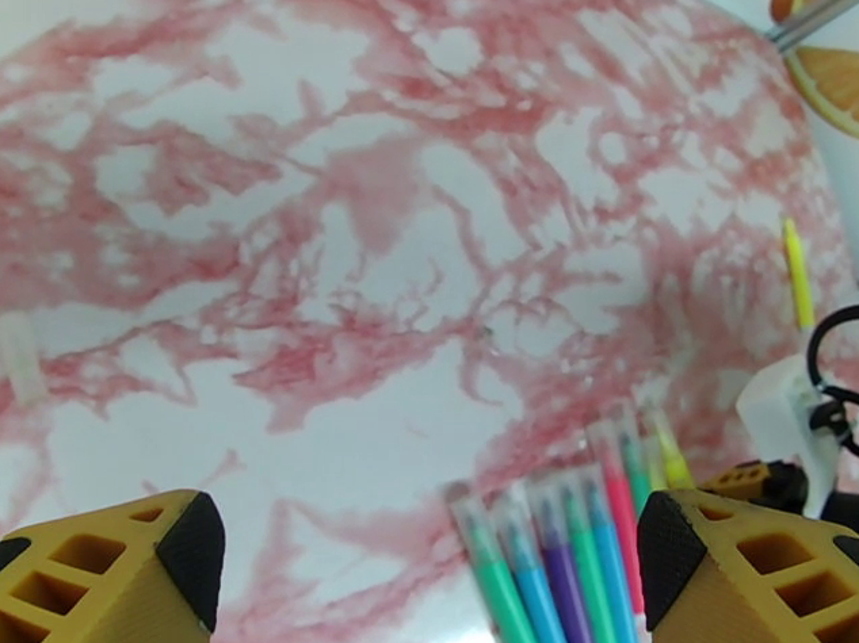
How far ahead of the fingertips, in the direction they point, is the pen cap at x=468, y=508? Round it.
Projected onto the approach axis, the distance from the fingertips to the pen cap at x=468, y=508 comes to 11 cm.
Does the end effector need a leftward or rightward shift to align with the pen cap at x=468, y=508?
Relative to the gripper, the pen cap at x=468, y=508 is on the right.
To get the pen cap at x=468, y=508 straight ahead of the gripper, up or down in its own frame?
In the gripper's own frame, the vertical direction toward the pen cap at x=468, y=508 is down.
